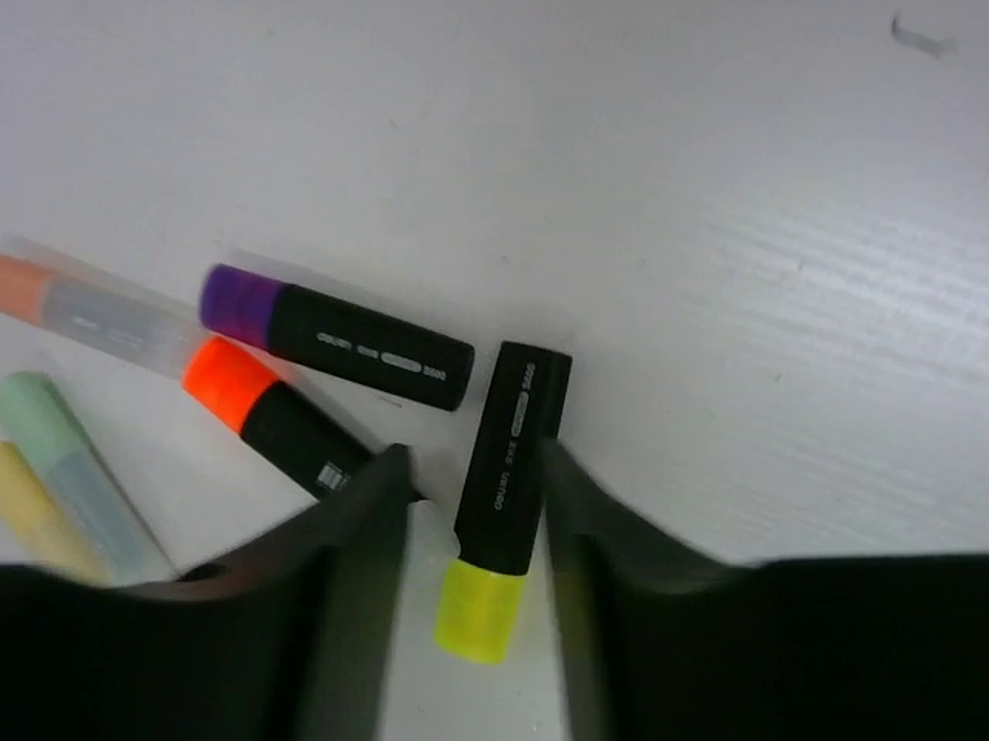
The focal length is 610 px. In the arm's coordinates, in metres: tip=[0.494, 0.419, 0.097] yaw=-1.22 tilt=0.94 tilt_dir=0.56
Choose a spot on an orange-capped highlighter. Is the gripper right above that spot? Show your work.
Orange-capped highlighter: at (272, 417)
Where the gripper would land: (523, 440)
Gap right in the image ≈ -0.091 m
Gap up in the image ≈ 0.009 m
Image right, in the arm's axes = (cos(yaw), sin(yaw)) = (cos(-1.22), sin(-1.22)) = (0.344, -0.939)
Image up, in the arm's axes = (-sin(yaw), cos(yaw)) = (0.939, 0.344)
Move = gap right · image right + gap up · image up = -0.091 · (0.344, -0.939) + 0.009 · (0.939, 0.344) = (-0.023, 0.089) m
Target = tip + move = (0.494, 0.419) + (-0.023, 0.089) = (0.471, 0.508) m
Length of the move = √((-0.023)² + 0.089²) = 0.092 m
Lined up (within 0.02 m)? 0.092 ≥ 0.02, so no
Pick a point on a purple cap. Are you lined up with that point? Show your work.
Purple cap: at (238, 297)
Where the gripper would land: (523, 440)
Gap right in the image ≈ -0.103 m
Gap up in the image ≈ 0.051 m
Image right, in the arm's axes = (cos(yaw), sin(yaw)) = (cos(-1.22), sin(-1.22)) = (0.344, -0.939)
Image up, in the arm's axes = (-sin(yaw), cos(yaw)) = (0.939, 0.344)
Move = gap right · image right + gap up · image up = -0.103 · (0.344, -0.939) + 0.051 · (0.939, 0.344) = (0.012, 0.114) m
Target = tip + move = (0.494, 0.419) + (0.012, 0.114) = (0.506, 0.533) m
Length of the move = √(0.012² + 0.114²) = 0.115 m
Lined up (within 0.02 m)? 0.115 ≥ 0.02, so no
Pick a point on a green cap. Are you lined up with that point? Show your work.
Green cap: at (39, 423)
Where the gripper would land: (523, 440)
Gap right in the image ≈ -0.206 m
Gap up in the image ≈ 0.006 m
Image right, in the arm's axes = (cos(yaw), sin(yaw)) = (cos(-1.22), sin(-1.22)) = (0.344, -0.939)
Image up, in the arm's axes = (-sin(yaw), cos(yaw)) = (0.939, 0.344)
Move = gap right · image right + gap up · image up = -0.206 · (0.344, -0.939) + 0.006 · (0.939, 0.344) = (-0.065, 0.195) m
Target = tip + move = (0.494, 0.419) + (-0.065, 0.195) = (0.429, 0.614) m
Length of the move = √((-0.065)² + 0.195²) = 0.206 m
Lined up (within 0.02 m)? 0.206 ≥ 0.02, so no
